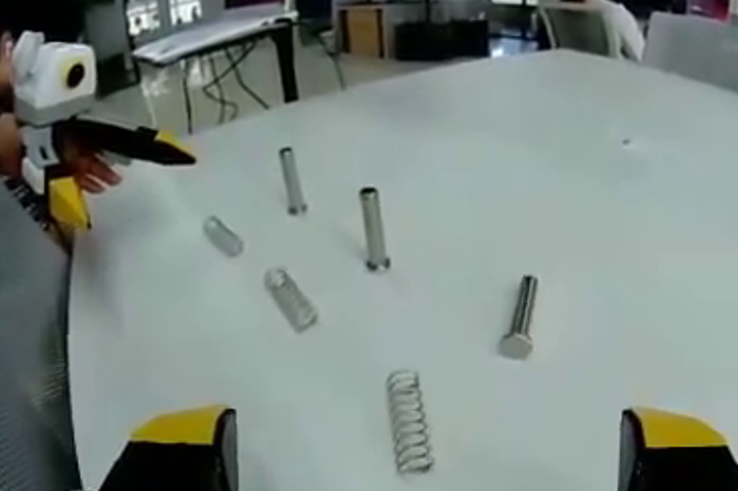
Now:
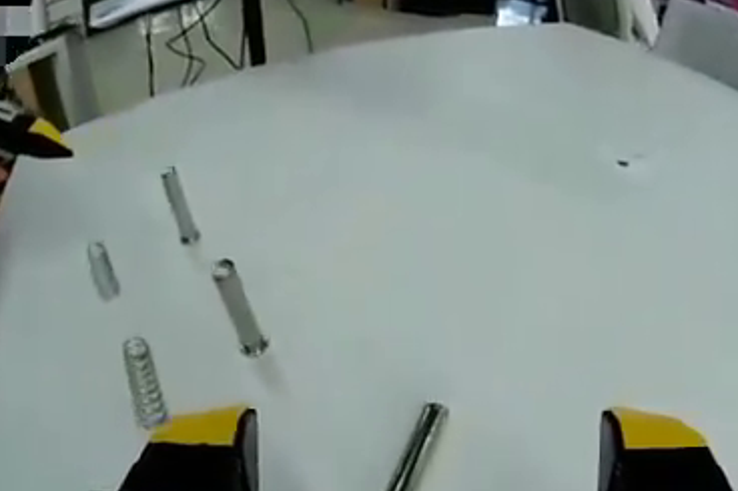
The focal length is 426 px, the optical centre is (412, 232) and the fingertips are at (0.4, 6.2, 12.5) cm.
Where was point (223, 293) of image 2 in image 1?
[365, 212]
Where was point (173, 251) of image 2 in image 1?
[283, 220]
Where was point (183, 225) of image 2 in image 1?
[293, 198]
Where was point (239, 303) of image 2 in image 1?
[375, 223]
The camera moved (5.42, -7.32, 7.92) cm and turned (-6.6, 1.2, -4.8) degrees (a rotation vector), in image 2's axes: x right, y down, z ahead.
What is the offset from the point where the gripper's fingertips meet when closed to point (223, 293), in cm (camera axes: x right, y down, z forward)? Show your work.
Same point in image 1: (365, 212)
Lens distortion: too large to triangulate
Depth by eye ~ 17.5 cm
Right of the camera ~ -8.4 cm
Down from the camera ~ 2.7 cm
From the fingertips = (right, down, depth) - fingertips = (-8.4, 2.7, 17.5) - (0.4, 6.2, 12.5) = (-8.8, -3.5, 5.0) cm
Between the fingers? no
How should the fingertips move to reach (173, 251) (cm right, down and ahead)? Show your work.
Same point in image 1: (283, 220)
Lens distortion: too large to triangulate
Depth by eye ~ 27.0 cm
Right of the camera ~ -17.0 cm
Down from the camera ~ 1.4 cm
From the fingertips = (right, down, depth) - fingertips = (-17.0, 1.4, 27.0) - (0.4, 6.2, 12.5) = (-17.4, -4.8, 14.5) cm
Between the fingers? no
